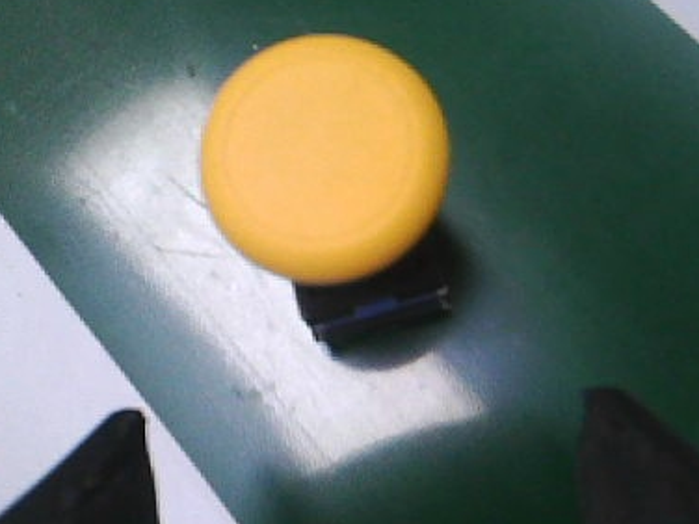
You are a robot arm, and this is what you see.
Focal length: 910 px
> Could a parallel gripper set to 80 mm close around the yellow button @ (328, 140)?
yes
